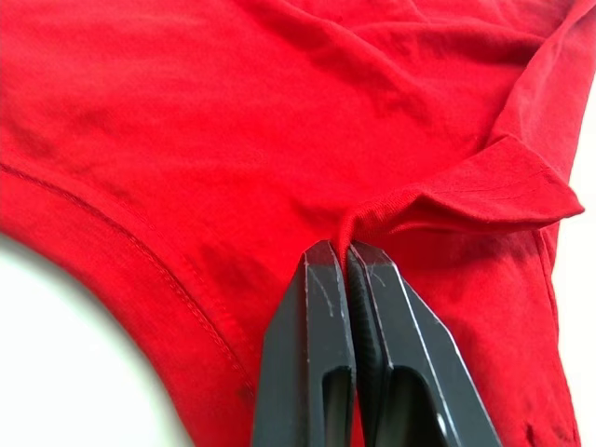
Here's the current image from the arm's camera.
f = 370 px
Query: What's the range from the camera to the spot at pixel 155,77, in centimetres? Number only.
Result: 14.3
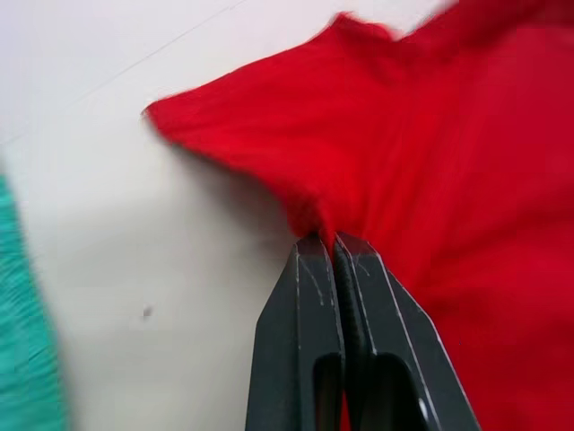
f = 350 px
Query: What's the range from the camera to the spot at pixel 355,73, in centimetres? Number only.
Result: 16.6
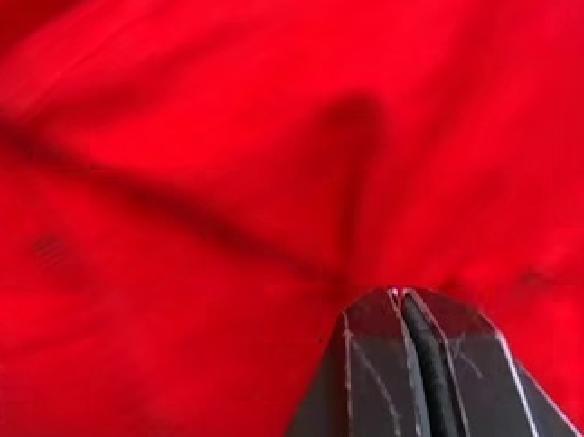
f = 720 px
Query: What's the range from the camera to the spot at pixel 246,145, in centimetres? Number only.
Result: 10.5
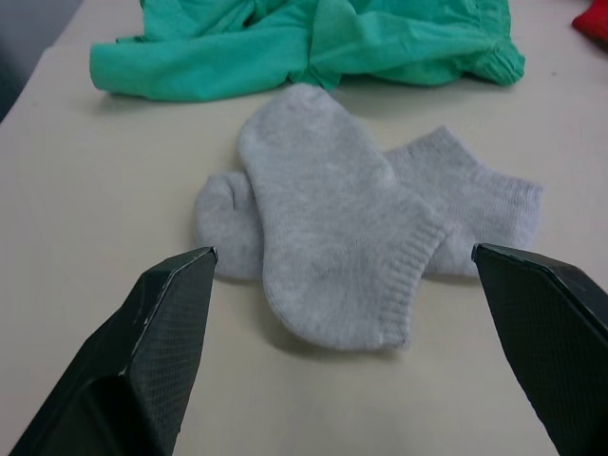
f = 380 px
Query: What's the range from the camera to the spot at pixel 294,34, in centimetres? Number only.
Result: 29.6
